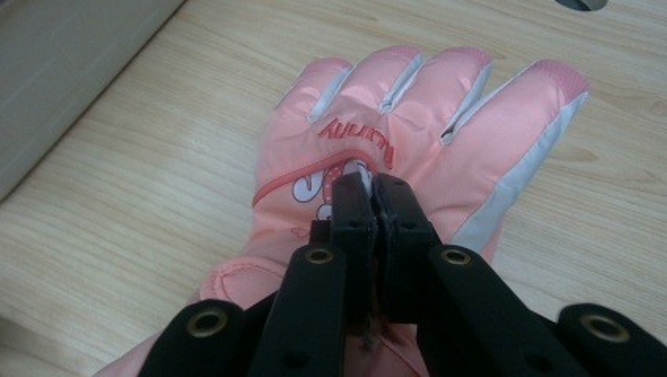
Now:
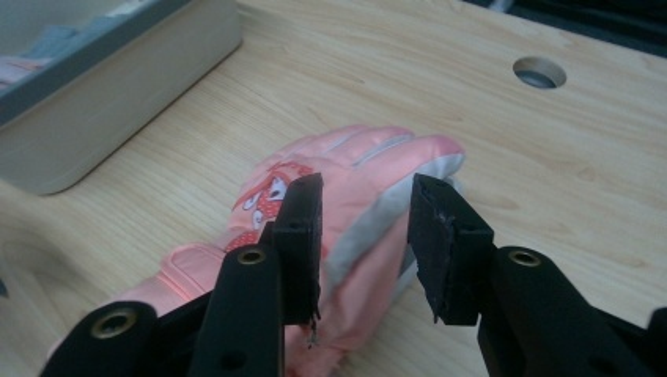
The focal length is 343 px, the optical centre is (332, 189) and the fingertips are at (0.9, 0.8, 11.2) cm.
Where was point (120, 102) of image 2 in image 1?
[49, 70]
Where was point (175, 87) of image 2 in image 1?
[126, 43]
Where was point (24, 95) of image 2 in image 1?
out of view
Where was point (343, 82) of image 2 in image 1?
[351, 21]
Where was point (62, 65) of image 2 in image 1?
out of view
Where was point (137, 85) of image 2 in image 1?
[71, 42]
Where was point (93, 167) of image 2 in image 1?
[28, 170]
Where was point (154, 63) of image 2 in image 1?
[91, 6]
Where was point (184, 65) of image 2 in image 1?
[135, 9]
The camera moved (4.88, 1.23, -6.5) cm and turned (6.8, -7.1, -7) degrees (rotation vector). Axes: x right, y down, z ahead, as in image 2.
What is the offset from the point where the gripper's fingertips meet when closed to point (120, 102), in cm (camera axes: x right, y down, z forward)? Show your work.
In image 1: (49, 70)
Lens distortion: small
Corrected for the turn = (49, 70) rotated by (-6.8, 7.1, 7) degrees = (134, 95)
Disparity in x = 134 - 120 = 14 px
Pixels from centre = 134 - 332 = -198 px
Depth = (focal length · move right - pixels from centre · move ahead) / disparity = (343 · 4.88 - (-198) · (-6.5)) / 14 = (1673.84 - 1287) / 14 = 386.84 / 14 = 27.6 cm
Right of the camera ≈ -17.2 cm
Down from the camera ≈ -7.0 cm
Offset = (right, down, depth) - fingertips = (-17.2, -7.0, 27.6) - (0.9, 0.8, 11.2) = (-18.1, -7.8, 16.4) cm
Between the fingers? no
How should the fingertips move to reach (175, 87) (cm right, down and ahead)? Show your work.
In image 1: (126, 43)
Lens distortion: small
Corrected for the turn = (126, 43) rotated by (-6.8, 7.1, 7) degrees = (202, 77)
Disparity in x = 202 - 175 = 27 px
Pixels from centre = 202 - 332 = -130 px
Depth = (focal length · move right - pixels from centre · move ahead) / disparity = (343 · 4.88 - (-130) · (-6.5)) / 27 = (1673.84 - 845) / 27 = 828.84 / 27 = 30.7 cm
Right of the camera = (x - centre x) · depth / focal length = (175 - 332) · 30.7 / 343 = -14.1 cm
Down from the camera = (y - centre y) · depth / focal length = (87 - 189) · 30.7 / 343 = -9.1 cm
Offset = (right, down, depth) - fingertips = (-14.1, -9.1, 30.7) - (0.9, 0.8, 11.2) = (-15.0, -9.9, 19.5) cm
Between the fingers? no
